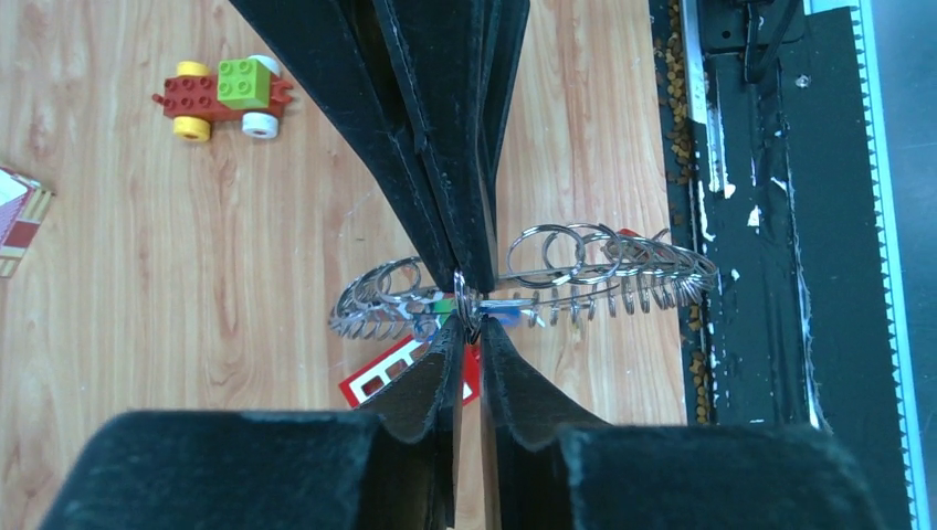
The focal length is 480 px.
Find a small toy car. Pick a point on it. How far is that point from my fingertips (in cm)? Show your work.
Where the fingertips would meet: at (472, 325), depth ≈ 14.9 cm
Small toy car: at (206, 98), depth ≈ 38.5 cm
Forward = object depth − fingertip depth = 38.5 − 14.9 = 23.6 cm
Right of the fingertips ≈ -21.9 cm
Down from the fingertips ≈ -15.6 cm
Straight-line distance = √(forward² + right² + down²) = √(23.6² + (-21.9)² + (-15.6)²) = 35.8 cm
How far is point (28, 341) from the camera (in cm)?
42.6
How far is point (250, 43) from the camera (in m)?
0.42
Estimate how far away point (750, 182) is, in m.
0.35
